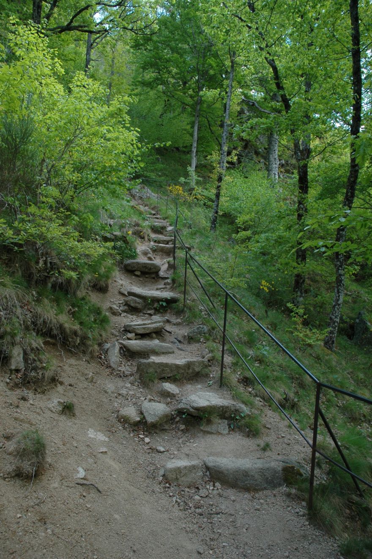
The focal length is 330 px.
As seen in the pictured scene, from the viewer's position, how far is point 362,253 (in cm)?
805

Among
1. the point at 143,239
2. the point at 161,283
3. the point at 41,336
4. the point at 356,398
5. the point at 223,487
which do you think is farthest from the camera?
the point at 143,239

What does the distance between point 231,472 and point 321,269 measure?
7.08 m

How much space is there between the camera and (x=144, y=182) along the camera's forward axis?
17.7 meters

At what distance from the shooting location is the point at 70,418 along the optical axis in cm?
372

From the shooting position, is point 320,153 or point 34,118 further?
point 320,153

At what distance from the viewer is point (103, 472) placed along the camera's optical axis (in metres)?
3.16

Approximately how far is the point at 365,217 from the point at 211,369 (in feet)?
10.6

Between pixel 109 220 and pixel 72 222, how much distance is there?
382 centimetres

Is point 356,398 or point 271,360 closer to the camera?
point 356,398

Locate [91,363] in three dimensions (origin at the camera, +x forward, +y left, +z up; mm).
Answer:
(4973, 1410, -1250)

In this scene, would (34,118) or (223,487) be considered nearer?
(223,487)

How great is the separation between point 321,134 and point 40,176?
692cm

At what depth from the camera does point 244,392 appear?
5.07 meters

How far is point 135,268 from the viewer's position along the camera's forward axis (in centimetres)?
845

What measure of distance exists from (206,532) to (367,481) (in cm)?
210

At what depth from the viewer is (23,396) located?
3529mm

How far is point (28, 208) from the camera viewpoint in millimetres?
4238

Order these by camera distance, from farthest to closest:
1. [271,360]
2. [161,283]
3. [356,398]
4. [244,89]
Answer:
[244,89] > [161,283] > [271,360] > [356,398]

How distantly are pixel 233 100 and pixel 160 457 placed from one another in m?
16.0

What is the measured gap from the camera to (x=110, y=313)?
6.45 metres

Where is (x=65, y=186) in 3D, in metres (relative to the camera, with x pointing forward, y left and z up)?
(5.27, 1.90, 1.46)

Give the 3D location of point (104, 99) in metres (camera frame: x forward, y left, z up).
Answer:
(6.38, 1.55, 3.42)
